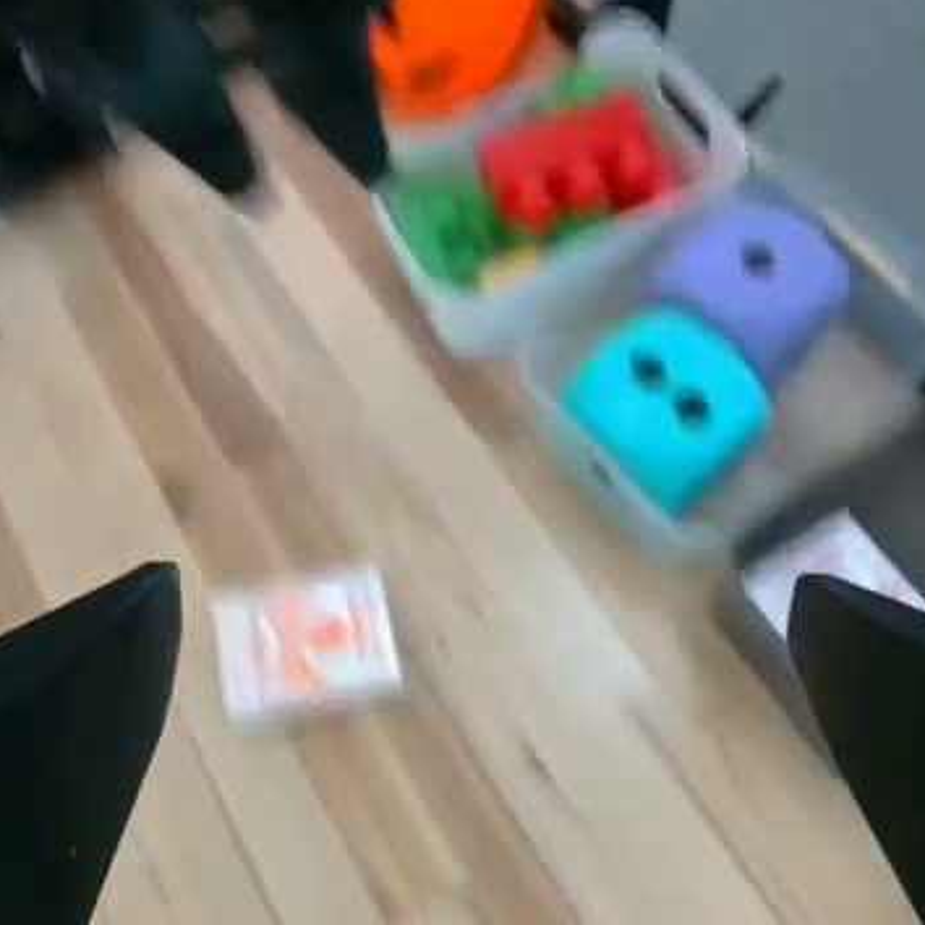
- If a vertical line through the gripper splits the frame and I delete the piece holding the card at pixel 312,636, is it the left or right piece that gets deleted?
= left
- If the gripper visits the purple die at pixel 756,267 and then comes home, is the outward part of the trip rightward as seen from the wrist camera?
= yes
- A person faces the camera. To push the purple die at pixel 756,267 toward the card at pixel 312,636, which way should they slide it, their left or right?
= right
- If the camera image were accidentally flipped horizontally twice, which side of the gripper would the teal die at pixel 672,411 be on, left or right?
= right
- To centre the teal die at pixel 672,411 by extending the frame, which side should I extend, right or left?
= right
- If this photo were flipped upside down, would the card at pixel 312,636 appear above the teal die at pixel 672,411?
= yes
